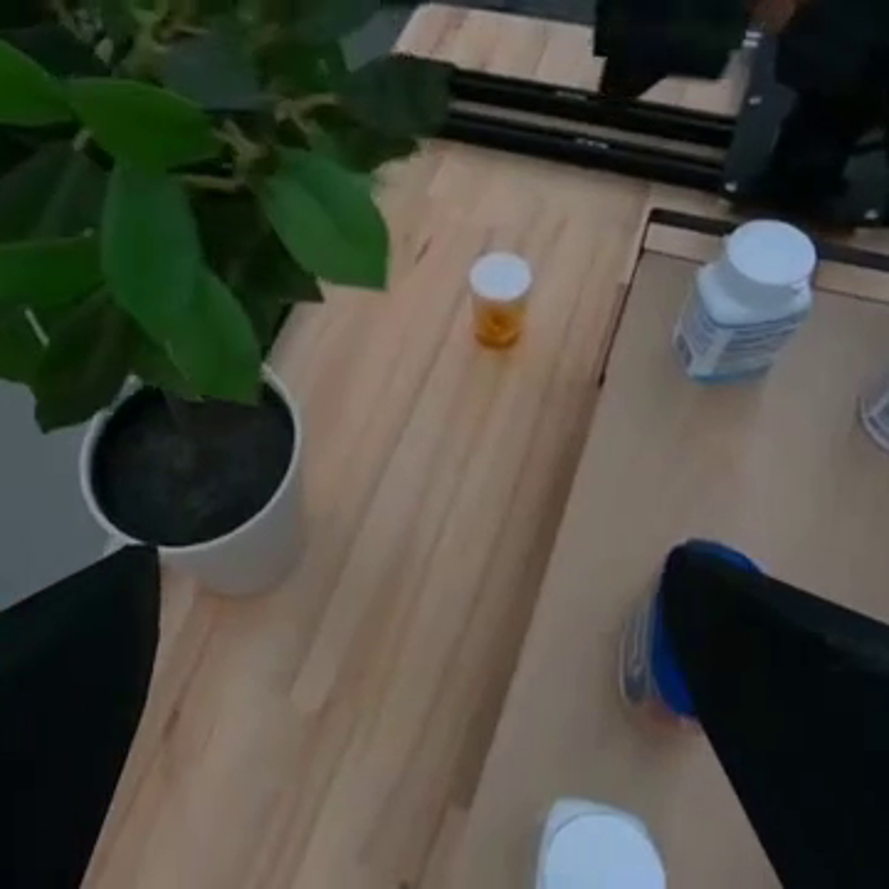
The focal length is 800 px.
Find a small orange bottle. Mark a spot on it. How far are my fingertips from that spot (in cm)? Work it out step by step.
Where the fingertips would meet: at (430, 591), depth: about 11.0 cm
Small orange bottle: at (502, 272), depth: about 58.7 cm
Ahead = object depth - fingertip depth = 58.7 - 11.0 = 47.7 cm
Right of the fingertips: about 9.7 cm
Down from the fingertips: about -15.0 cm
Distance = sqrt(ahead^2 + right^2 + down^2) = sqrt(47.7^2 + 9.7^2 + (-15.0)^2) = 50.9 cm
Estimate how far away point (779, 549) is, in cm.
38.6
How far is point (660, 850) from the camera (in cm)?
33.2
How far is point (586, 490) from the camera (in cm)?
41.1
